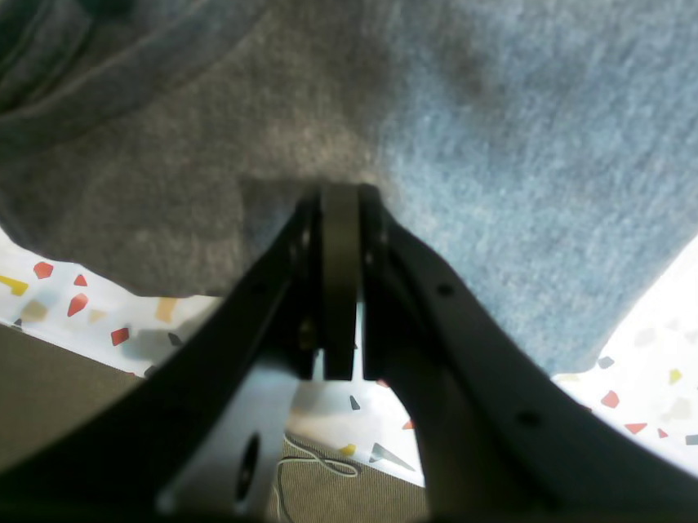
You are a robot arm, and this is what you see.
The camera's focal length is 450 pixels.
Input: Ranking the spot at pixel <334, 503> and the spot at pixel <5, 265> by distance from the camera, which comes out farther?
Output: the spot at pixel <334, 503>
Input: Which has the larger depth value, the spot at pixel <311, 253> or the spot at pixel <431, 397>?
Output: the spot at pixel <311, 253>
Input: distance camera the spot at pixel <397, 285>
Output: about 9 cm
